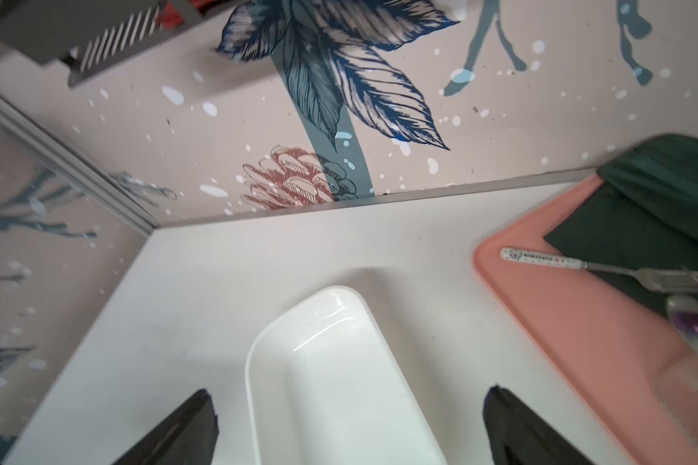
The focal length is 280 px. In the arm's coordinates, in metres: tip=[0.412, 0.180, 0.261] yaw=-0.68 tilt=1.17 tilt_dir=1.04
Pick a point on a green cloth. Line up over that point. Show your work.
Green cloth: at (665, 215)
Where the gripper would land: (436, 458)
Offset right in the image ≈ 0.291 m
Offset up in the image ≈ 0.202 m
Image right, in the arm's axes = (cos(yaw), sin(yaw)) = (cos(-0.68), sin(-0.68)) = (0.778, -0.629)
Image up, in the arm's axes = (-sin(yaw), cos(yaw)) = (0.629, 0.778)
Move = offset right × image right + offset up × image up = 0.291 × (0.778, -0.629) + 0.202 × (0.629, 0.778) = (0.353, -0.026) m
Goal = tip + move = (0.412, 0.180) + (0.353, -0.026) = (0.765, 0.154) m
Length of the move = √(0.353² + (-0.026)²) = 0.354 m
Lined up before the move (within 0.02 m)? 0.354 ≥ 0.02, so no
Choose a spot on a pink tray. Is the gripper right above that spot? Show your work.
Pink tray: at (607, 343)
Where the gripper would land: (436, 458)
Offset right in the image ≈ 0.182 m
Offset up in the image ≈ 0.085 m
Image right, in the arm's axes = (cos(yaw), sin(yaw)) = (cos(-0.68), sin(-0.68)) = (0.778, -0.629)
Image up, in the arm's axes = (-sin(yaw), cos(yaw)) = (0.629, 0.778)
Move = offset right × image right + offset up × image up = 0.182 × (0.778, -0.629) + 0.085 × (0.629, 0.778) = (0.195, -0.048) m
Goal = tip + move = (0.412, 0.180) + (0.195, -0.048) = (0.607, 0.132) m
Length of the move = √(0.195² + (-0.048)²) = 0.201 m
Lined up (within 0.02 m)? 0.201 ≥ 0.02, so no
